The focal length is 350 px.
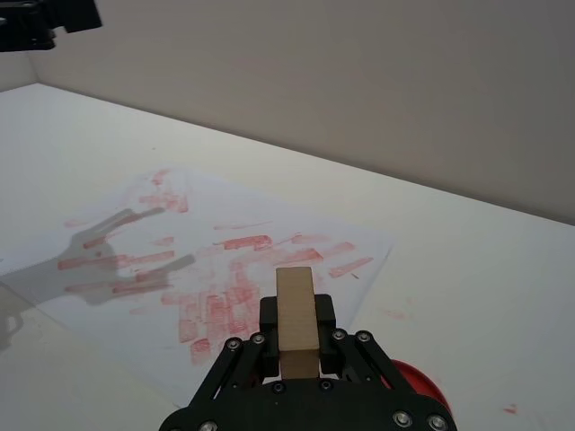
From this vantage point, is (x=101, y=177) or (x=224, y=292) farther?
(x=101, y=177)

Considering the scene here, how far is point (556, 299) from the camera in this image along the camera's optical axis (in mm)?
259

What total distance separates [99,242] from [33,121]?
355mm

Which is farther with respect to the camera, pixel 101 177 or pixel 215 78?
pixel 215 78

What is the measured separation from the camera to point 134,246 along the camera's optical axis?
0.311 meters

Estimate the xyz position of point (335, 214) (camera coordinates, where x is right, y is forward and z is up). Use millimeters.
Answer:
(45, 342, 1)

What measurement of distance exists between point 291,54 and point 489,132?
220 millimetres

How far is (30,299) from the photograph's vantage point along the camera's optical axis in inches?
10.49

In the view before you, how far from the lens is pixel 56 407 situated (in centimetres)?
20.3

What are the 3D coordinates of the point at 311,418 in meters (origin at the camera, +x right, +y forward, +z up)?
(0.006, 0.096, -0.056)

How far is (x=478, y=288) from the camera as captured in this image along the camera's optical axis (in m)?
0.269

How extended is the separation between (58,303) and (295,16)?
1.135ft

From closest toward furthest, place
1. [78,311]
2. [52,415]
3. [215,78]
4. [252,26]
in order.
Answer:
[52,415], [78,311], [252,26], [215,78]

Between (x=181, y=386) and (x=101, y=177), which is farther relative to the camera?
(x=101, y=177)

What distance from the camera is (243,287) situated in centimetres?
27.2

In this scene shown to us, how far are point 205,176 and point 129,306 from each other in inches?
7.10

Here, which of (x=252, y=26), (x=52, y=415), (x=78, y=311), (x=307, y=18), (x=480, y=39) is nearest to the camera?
(x=52, y=415)

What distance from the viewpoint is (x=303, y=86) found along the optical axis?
403mm

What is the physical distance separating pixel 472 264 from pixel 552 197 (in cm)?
12.5

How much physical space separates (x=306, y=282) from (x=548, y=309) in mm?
204

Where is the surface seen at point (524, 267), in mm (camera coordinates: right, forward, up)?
(191, 284, -42)

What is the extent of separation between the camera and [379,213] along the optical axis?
0.342 metres

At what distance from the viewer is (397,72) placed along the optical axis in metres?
0.345
